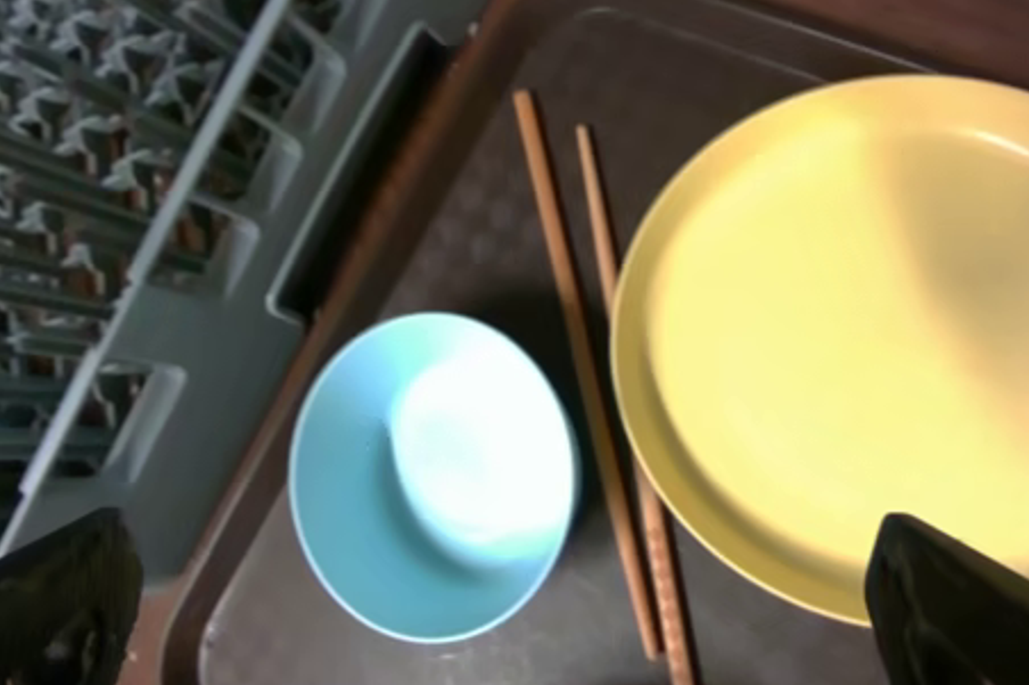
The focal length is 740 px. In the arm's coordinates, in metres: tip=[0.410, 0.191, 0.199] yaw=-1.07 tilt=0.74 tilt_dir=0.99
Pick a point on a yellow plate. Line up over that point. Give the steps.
Yellow plate: pixel (923, 324)
Spot straight below the gripper: (709, 505)
Error right in the image ≈ 0.076 m
Error up in the image ≈ 0.063 m
Image right, in the arm's axes = (cos(yaw), sin(yaw)) = (cos(-1.07), sin(-1.07)) = (0.480, -0.877)
Image up, in the arm's axes = (-sin(yaw), cos(yaw)) = (0.877, 0.480)
Move = error right × image right + error up × image up = 0.076 × (0.480, -0.877) + 0.063 × (0.877, 0.480) = (0.092, -0.036) m
Target = tip + move = (0.410, 0.191) + (0.092, -0.036) = (0.502, 0.155) m
Distance to move = √(0.092² + (-0.036)²) = 0.099 m
Lined up before moving (within 0.02 m)? 0.099 ≥ 0.02, so no
